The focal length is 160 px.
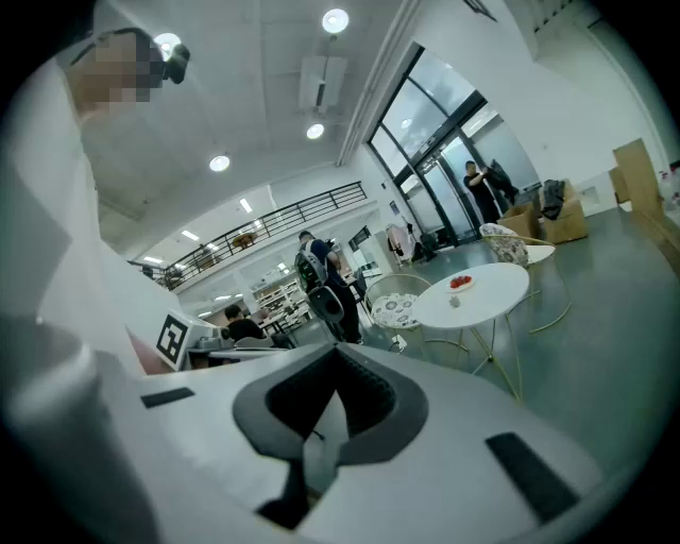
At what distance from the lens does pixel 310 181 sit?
544.5 cm

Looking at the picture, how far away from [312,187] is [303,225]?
1624 millimetres

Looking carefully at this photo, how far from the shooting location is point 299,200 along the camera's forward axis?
5.265 m

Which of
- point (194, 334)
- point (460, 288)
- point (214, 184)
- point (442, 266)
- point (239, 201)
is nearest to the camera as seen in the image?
point (194, 334)

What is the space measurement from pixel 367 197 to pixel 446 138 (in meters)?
3.485

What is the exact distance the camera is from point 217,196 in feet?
14.133

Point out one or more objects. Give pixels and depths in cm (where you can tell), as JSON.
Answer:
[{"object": "round white table", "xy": [490, 286]}, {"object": "small white plate", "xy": [461, 284], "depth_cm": 61.2}]

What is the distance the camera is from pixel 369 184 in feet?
18.146

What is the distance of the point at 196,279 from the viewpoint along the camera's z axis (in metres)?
4.044

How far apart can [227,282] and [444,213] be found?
678.2 cm

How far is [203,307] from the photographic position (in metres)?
4.265

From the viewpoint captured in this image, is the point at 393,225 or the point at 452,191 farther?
the point at 393,225

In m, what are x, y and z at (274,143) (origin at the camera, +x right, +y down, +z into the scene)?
(-2.014, -3.828, 4.084)

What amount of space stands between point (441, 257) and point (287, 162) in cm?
576.2

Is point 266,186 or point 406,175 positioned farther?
point 266,186

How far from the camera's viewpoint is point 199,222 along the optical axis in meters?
4.430

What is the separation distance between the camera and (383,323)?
3.363 ft

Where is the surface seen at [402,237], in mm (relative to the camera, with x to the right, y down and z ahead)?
(1909, -904, 4682)
